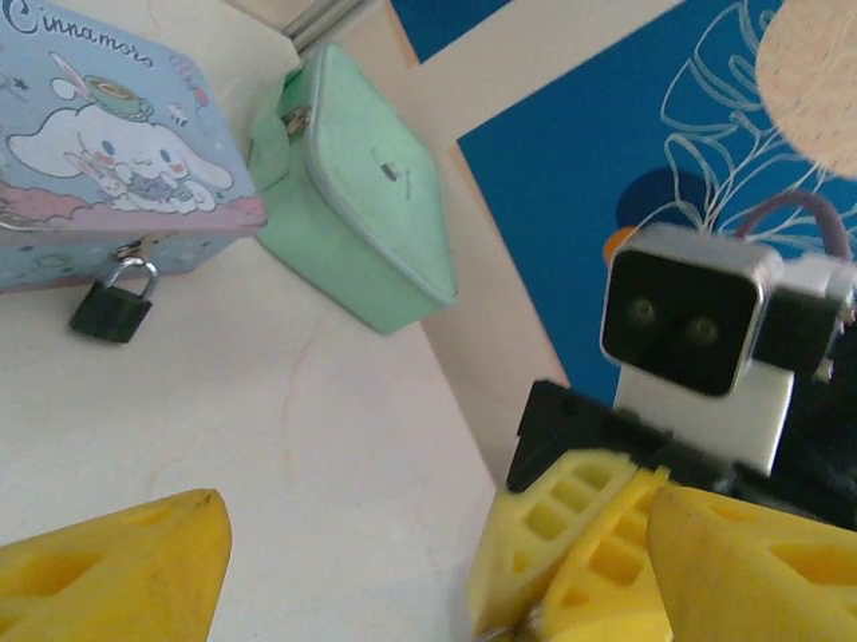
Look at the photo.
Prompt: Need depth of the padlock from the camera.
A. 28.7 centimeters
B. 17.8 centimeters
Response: A

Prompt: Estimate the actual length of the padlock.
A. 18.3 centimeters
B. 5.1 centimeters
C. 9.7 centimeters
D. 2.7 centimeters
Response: B

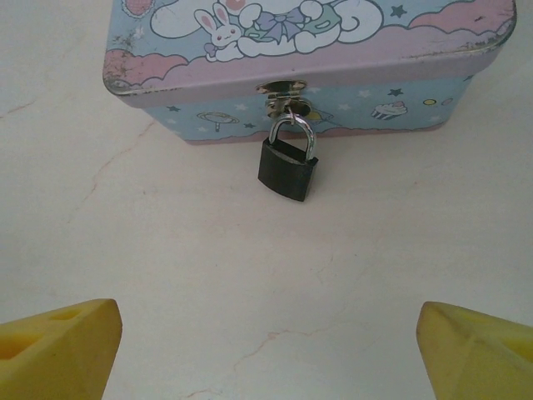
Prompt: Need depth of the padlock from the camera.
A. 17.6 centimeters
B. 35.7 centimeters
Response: A

